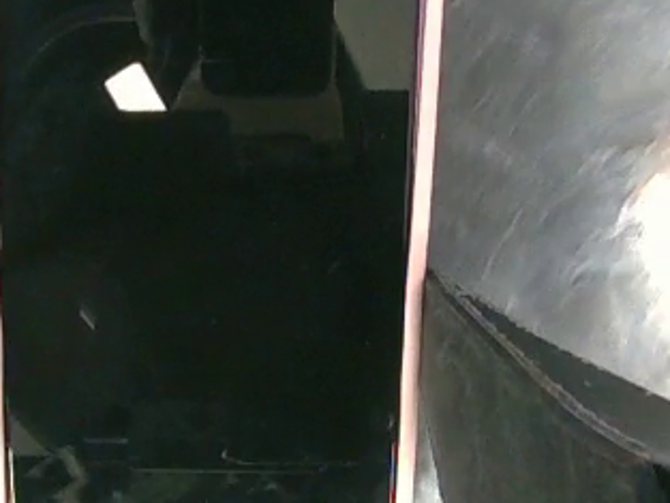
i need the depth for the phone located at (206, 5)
About 12.6 centimeters.
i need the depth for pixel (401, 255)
About 13.8 centimeters.
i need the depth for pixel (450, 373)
About 13.0 centimeters.
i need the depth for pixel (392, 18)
About 12.9 centimeters.
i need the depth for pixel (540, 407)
About 9.6 centimeters.
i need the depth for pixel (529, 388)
About 9.9 centimeters.
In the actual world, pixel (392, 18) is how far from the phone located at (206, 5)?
Just about 2.9 centimeters.
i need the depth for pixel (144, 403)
Looks like 14.0 centimeters.
